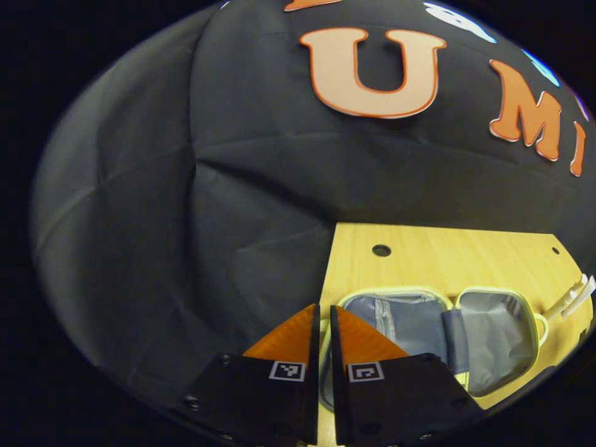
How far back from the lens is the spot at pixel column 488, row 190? Roughly 35.8 cm.
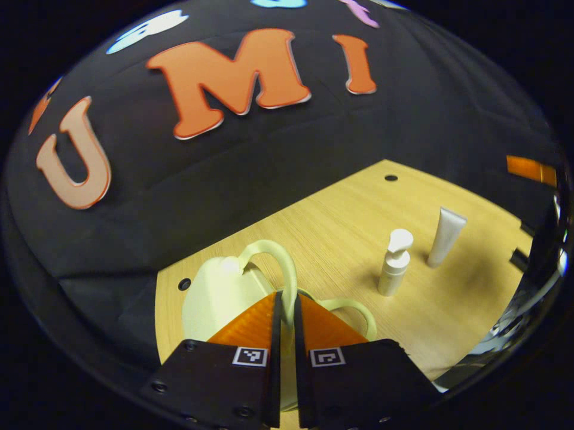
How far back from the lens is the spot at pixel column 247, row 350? Roughly 6.0 cm.
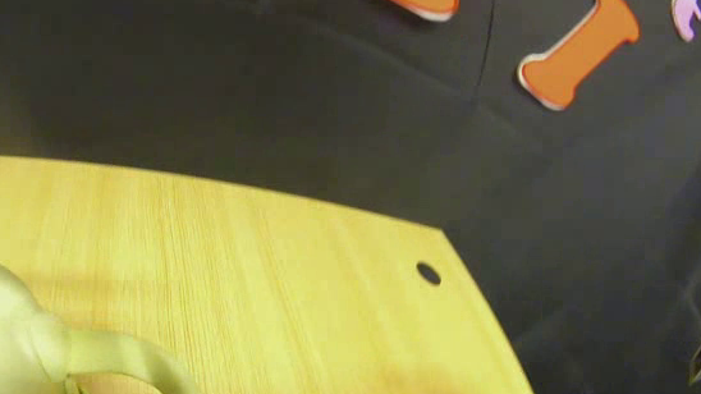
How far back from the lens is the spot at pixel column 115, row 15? Roughly 31.9 cm.
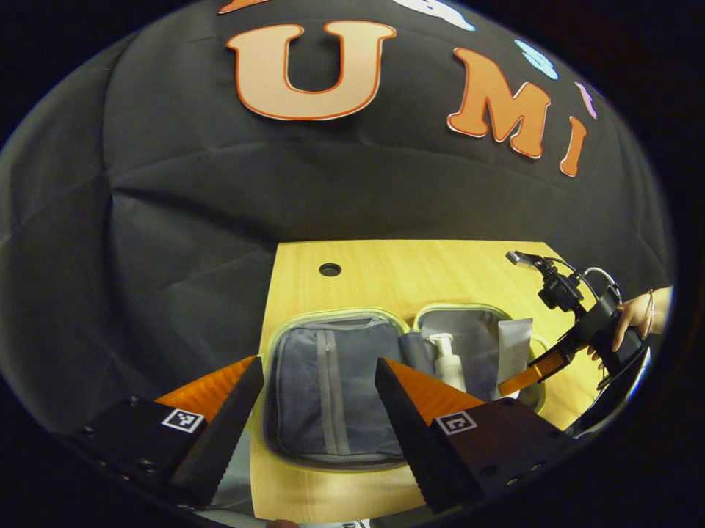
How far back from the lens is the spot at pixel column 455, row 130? Roughly 43.8 cm.
